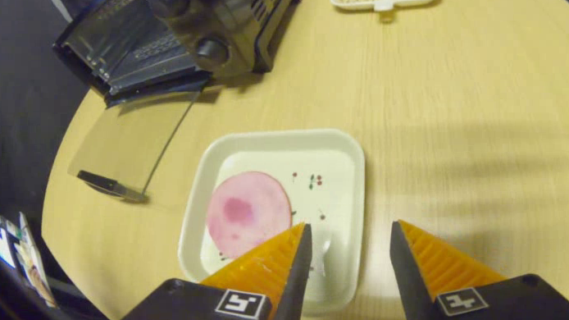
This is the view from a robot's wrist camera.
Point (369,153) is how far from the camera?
~0.184 m
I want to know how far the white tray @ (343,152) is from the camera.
~0.192 m
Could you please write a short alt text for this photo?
A gripper with orange fingers reaches over a white tray holding a round pink slice, beside a small oven with its glass door open on a wooden table.
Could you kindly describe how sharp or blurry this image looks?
Slightly blurry and soft
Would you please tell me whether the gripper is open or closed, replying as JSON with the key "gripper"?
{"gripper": "open"}
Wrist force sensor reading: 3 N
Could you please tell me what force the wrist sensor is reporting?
3 N
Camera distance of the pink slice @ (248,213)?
~0.200 m
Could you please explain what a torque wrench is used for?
A torque wrench is used to tighten a nut or bolt to a specific torque.
